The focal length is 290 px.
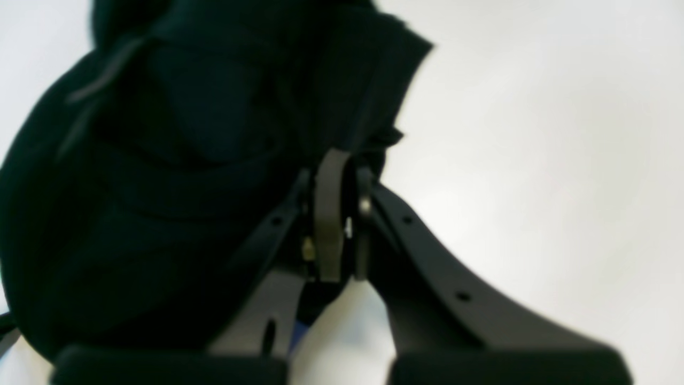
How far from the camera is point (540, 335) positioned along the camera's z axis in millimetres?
48
